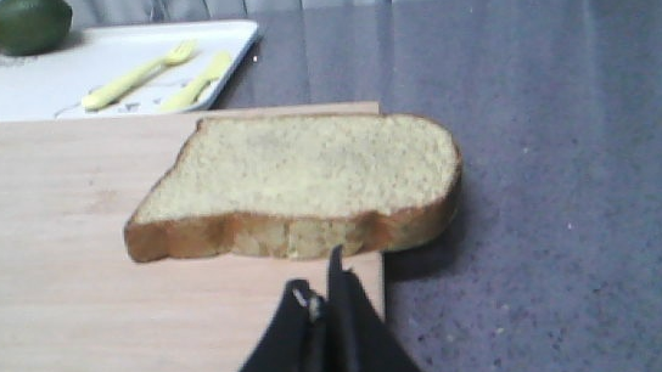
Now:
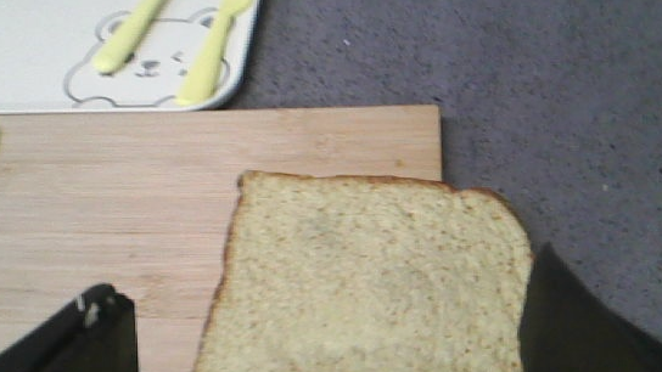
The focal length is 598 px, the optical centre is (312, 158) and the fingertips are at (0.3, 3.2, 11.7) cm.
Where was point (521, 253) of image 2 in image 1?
[443, 141]
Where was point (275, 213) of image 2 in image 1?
[228, 134]
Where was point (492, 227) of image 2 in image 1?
[419, 131]
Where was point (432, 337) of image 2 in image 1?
[363, 180]
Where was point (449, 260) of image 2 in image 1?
[380, 146]
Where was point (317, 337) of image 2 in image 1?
[256, 187]
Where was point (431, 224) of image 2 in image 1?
[366, 131]
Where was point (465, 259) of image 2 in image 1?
[395, 145]
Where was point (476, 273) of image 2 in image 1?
[403, 151]
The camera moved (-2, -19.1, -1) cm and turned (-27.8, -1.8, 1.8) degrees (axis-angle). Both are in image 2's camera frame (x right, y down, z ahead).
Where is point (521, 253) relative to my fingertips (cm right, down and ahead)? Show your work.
Same point in image 1: (443, 141)
Lens distortion: small
Corrected for the turn = (443, 141) rotated by (27.8, 1.8, -1.8) degrees = (479, -186)
Parallax in y = -186 − 253 = -439 px
Pixels from centre = -186 − 158 = -344 px
Depth = (focal length × move down − pixels from centre × move ahead) / parallax = (598 × (-19.1) − (-344) × (-1)) / (-439) = (-11421.8 − 344) / (-439) = -11765.8 / (-439) = 26.8 cm
Right of the camera = (x − centre x) × depth / focal length = (521 − 312) × 26.8 / 598 = 9.4 cm
Down from the camera = (y − centre y) × depth / focal length = (253 − 158) × 26.8 / 598 = 4.3 cm
Offset = (right, down, depth) − fingertips = (9.4, 4.3, 26.8) − (0.3, 3.2, 11.7) = (9.1, 1.1, 15.1) cm
Would the fingertips close on that exact spot? no
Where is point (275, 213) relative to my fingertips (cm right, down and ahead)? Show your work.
Same point in image 1: (228, 134)
Lens distortion: small
Corrected for the turn = (228, 134) rotated by (27.8, 1.8, -1.8) degrees = (230, -185)
Parallax in y = -185 − 213 = -398 px
Pixels from centre = -185 − 158 = -343 px
Depth = (focal length × move down − pixels from centre × move ahead) / parallax = (598 × (-19.1) − (-343) × (-1)) / (-398) = (-11421.8 − 343) / (-398) = -11764.8 / (-398) = 29.6 cm
Right of the camera = (x − centre x) × depth / focal length = (275 − 312) × 29.6 / 598 = -1.8 cm
Down from the camera = (y − centre y) × depth / focal length = (213 − 158) × 29.6 / 598 = 2.7 cm
Offset = (right, down, depth) − fingertips = (-1.8, 2.7, 29.6) − (0.3, 3.2, 11.7) = (-2.1, -0.5, 17.9) cm
Would the fingertips close on that exact spot? no
